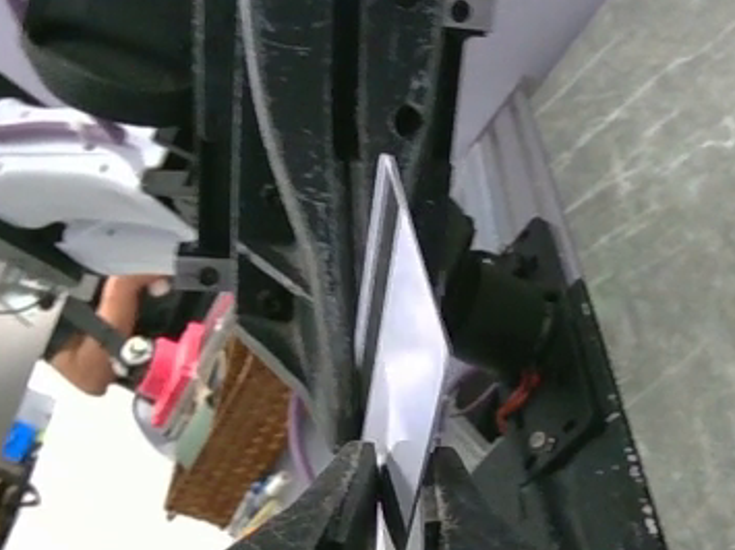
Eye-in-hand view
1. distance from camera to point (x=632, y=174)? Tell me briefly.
I'd estimate 50.6 cm.
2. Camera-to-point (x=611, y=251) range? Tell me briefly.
Maybe 49.0 cm.
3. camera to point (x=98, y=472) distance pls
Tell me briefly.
278.8 cm from the camera.
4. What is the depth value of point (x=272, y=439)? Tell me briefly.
Its depth is about 88.9 cm.
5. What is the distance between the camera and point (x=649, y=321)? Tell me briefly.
Roughly 42.9 cm from the viewpoint.
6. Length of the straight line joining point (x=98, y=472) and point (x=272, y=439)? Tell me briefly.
~212.3 cm
